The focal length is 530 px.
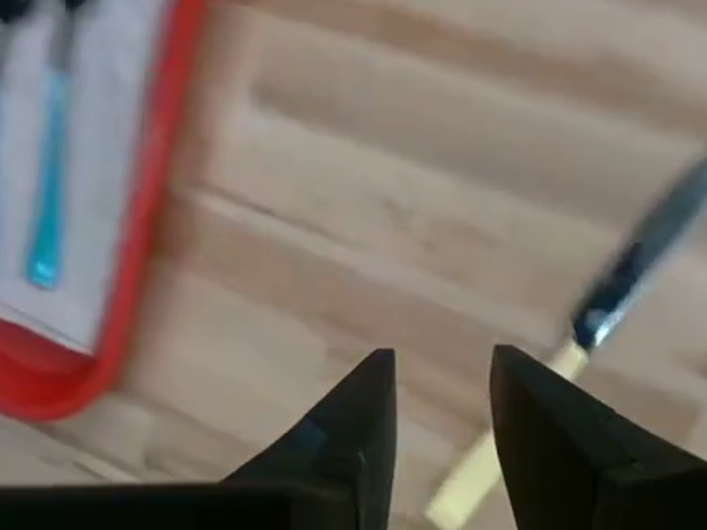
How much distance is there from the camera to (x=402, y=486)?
0.274 m

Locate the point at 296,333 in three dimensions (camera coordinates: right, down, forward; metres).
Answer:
(-0.029, 0.036, 0.279)

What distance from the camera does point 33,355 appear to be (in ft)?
1.067

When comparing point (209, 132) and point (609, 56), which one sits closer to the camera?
point (609, 56)

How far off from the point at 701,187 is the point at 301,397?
0.214 metres

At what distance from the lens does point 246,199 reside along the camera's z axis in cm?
27.5

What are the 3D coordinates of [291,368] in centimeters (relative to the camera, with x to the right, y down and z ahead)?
(-3.2, 5.4, 28.3)

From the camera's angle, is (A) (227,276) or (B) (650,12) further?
(A) (227,276)

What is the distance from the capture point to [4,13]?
0.285 metres

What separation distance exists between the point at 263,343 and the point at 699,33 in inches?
9.63

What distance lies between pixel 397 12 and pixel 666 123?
0.416 feet

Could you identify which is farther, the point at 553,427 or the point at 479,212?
the point at 479,212

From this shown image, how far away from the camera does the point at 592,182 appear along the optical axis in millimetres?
228

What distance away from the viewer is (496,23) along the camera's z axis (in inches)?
9.06

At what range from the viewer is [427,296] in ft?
0.841

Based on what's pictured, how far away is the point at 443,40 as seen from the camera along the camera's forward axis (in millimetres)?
237

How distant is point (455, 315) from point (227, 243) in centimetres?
12.3
